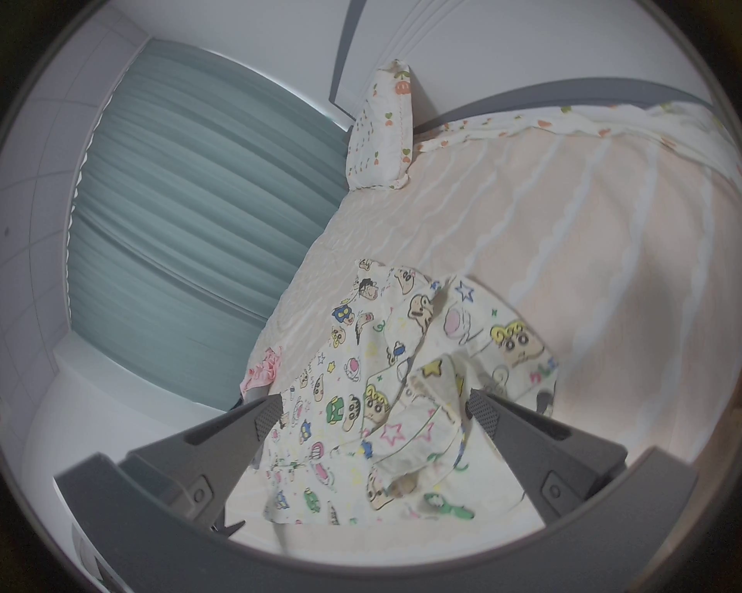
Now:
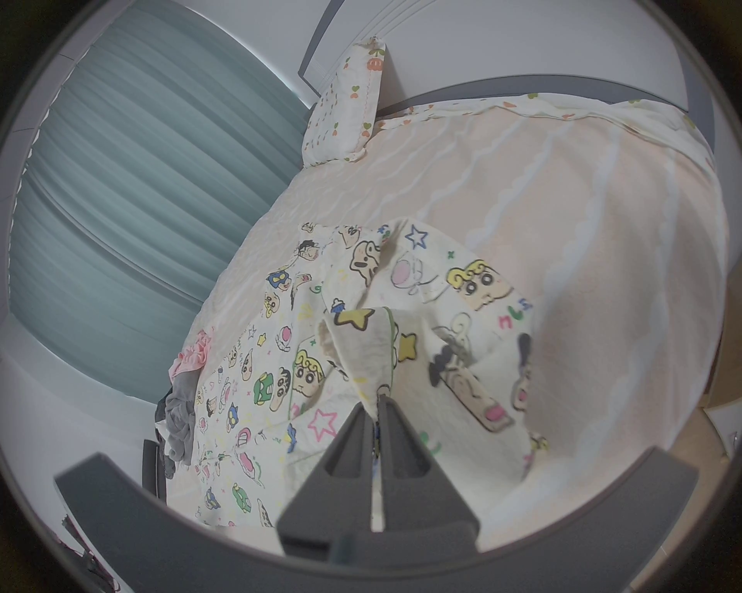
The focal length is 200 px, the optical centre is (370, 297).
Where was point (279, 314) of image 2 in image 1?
[346, 346]
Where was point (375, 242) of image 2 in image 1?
[429, 296]
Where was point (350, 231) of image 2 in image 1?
[405, 276]
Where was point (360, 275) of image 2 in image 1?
[417, 324]
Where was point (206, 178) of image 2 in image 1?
[259, 208]
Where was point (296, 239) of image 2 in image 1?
[354, 271]
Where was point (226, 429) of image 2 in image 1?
[299, 441]
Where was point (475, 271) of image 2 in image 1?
[514, 331]
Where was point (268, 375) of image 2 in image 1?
[338, 399]
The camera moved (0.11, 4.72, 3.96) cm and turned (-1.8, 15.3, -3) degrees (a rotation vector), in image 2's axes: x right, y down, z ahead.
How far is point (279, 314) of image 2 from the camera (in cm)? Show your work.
In image 1: (346, 346)
Lens distortion: small
Corrected for the turn = (346, 346) rotated by (1.8, -15.3, 3) degrees = (286, 340)
Shift in y = 340 - 314 = 26 px
Pixels from centre = 340 - 297 = 43 px
Depth = (focal length * move down - pixels from centre * move ahead) / shift = (200 * 4.72 - 43 * 3.96) / 26 = (944 - 170.28) / 26 = 773.72 / 26 = 29.8 cm
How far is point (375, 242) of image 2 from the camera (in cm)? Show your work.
In image 1: (429, 296)
Lens distortion: small
Corrected for the turn = (429, 296) rotated by (1.8, -15.3, 3) degrees = (374, 291)
Shift in y = 291 - 242 = 49 px
Pixels from centre = 291 - 297 = -6 px
Depth = (focal length * move down - pixels from centre * move ahead) / shift = (200 * 4.72 - (-6) * 3.96) / 49 = (944 - (-23.76)) / 49 = 967.76 / 49 = 19.8 cm
